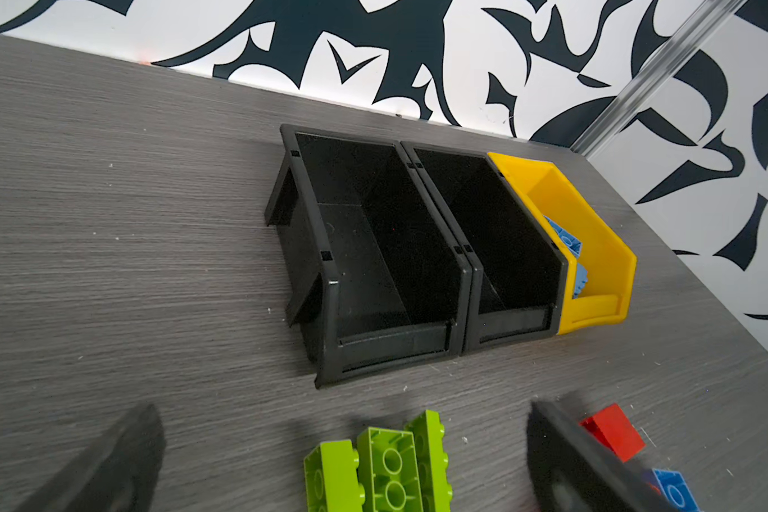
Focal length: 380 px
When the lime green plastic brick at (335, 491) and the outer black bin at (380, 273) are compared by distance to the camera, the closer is the lime green plastic brick.
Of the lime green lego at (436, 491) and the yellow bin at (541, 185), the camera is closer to the lime green lego.
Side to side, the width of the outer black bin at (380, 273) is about 13cm.
